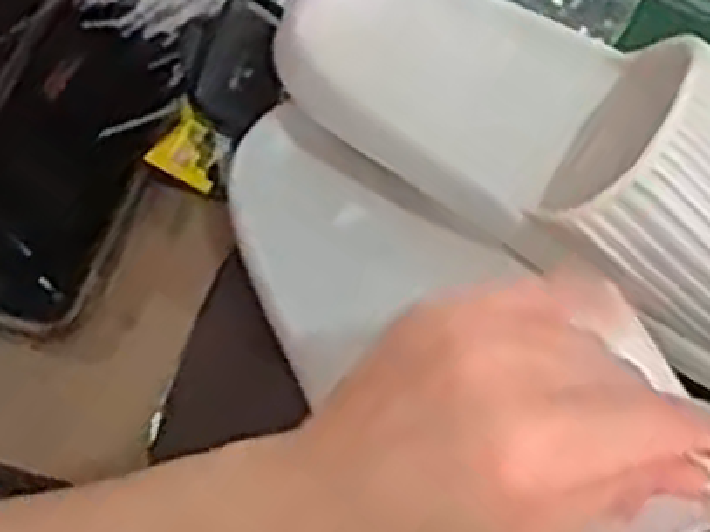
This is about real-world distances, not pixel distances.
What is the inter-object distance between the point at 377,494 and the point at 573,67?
24.1 centimetres

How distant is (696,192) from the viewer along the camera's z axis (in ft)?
1.391

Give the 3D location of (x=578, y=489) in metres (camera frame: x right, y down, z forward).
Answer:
(0.056, 0.056, 0.314)

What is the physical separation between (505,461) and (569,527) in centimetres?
3.6

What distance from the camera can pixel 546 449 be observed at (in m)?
0.299

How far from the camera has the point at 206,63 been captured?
1.757 ft

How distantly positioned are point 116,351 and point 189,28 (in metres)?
0.137

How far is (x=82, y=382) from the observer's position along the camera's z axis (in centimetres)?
51.2

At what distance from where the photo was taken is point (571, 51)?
504 mm

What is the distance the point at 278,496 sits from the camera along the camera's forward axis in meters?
0.335

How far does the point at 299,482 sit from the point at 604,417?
0.269ft

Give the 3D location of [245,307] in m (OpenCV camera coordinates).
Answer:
(-0.043, 0.017, 0.514)

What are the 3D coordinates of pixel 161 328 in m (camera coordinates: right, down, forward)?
(-0.075, 0.025, 0.509)

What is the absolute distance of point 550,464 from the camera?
30.2 centimetres

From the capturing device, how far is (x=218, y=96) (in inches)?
21.08

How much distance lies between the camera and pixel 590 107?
49.7 centimetres
